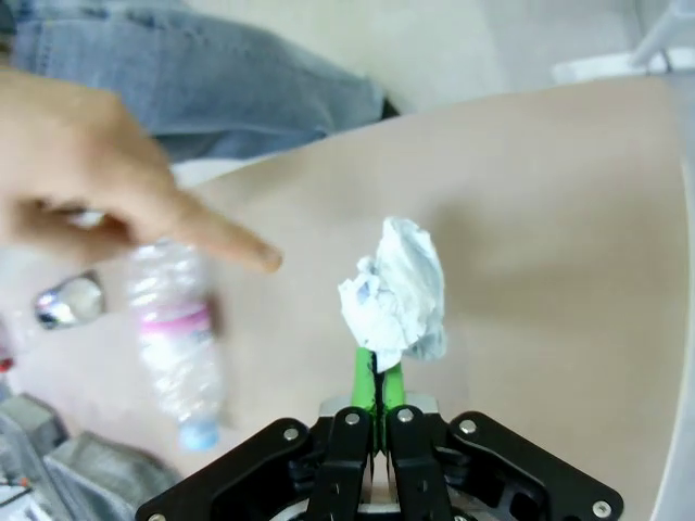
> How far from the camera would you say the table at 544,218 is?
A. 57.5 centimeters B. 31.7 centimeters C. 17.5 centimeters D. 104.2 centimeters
C
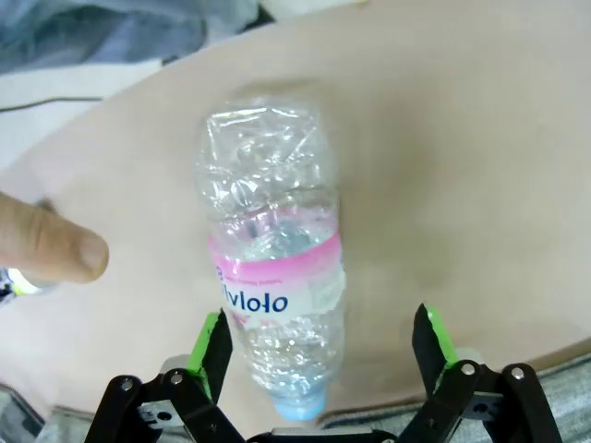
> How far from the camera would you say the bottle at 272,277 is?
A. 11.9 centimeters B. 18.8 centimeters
A
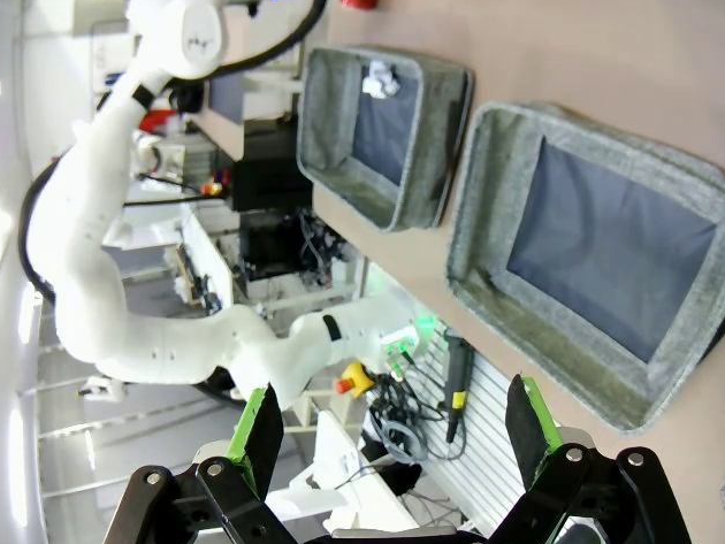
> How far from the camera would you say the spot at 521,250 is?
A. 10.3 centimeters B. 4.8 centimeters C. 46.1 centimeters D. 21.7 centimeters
C
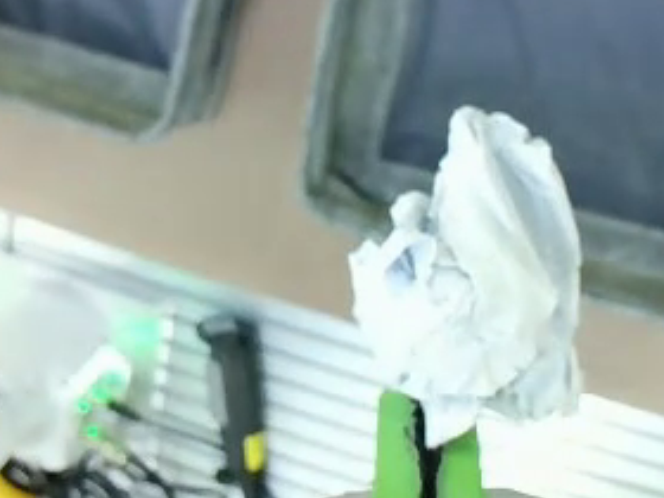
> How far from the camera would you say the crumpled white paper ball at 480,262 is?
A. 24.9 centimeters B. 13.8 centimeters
B
